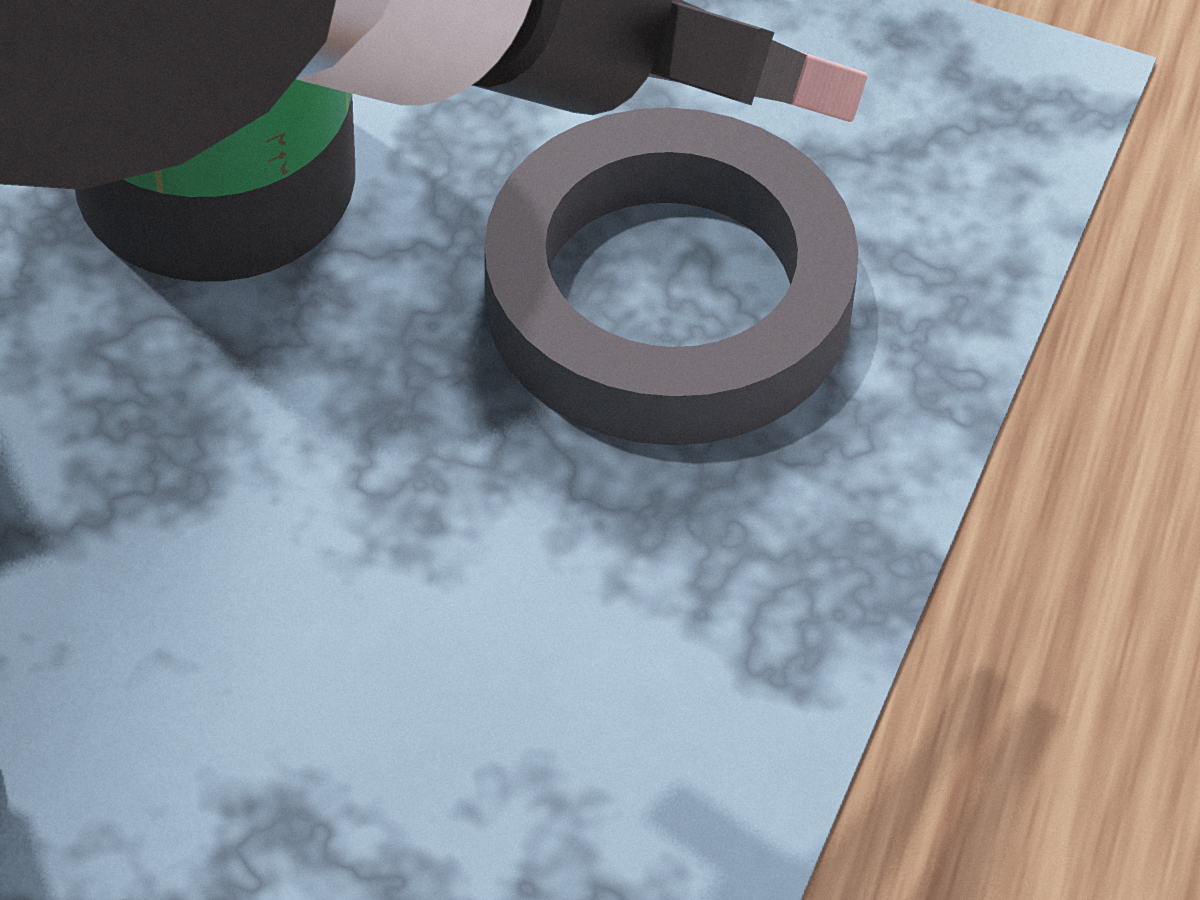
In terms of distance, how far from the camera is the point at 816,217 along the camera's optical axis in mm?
1073

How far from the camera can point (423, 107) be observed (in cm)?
112.8

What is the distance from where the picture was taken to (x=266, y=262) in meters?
1.082

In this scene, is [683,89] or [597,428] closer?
[597,428]

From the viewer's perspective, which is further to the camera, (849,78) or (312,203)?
(312,203)

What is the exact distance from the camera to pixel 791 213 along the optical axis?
42.28 inches

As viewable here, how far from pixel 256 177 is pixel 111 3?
1.374 feet

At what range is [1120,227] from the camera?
1109 mm

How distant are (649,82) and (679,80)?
369 millimetres

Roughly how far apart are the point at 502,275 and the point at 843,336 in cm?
10.4

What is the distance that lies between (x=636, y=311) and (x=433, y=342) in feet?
0.206

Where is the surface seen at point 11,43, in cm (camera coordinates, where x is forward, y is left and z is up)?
(63.0, 10.5, 7.2)

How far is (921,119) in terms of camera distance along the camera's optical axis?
1130 mm

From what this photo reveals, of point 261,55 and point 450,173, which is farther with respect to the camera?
point 450,173

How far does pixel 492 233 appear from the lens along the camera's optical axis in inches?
41.98

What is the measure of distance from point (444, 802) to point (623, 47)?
288 mm

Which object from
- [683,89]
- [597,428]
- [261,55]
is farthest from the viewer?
[683,89]

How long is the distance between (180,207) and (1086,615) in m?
0.293

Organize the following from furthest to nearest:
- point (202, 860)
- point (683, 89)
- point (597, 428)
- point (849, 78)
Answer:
point (683, 89)
point (597, 428)
point (202, 860)
point (849, 78)

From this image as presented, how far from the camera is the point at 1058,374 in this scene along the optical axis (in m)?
1.074

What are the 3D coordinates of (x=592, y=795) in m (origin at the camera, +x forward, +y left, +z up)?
(0.979, 0.002, -0.095)

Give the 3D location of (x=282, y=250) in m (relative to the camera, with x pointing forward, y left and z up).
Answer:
(1.082, 0.097, 0.061)

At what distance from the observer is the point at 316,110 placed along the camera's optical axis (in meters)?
1.046
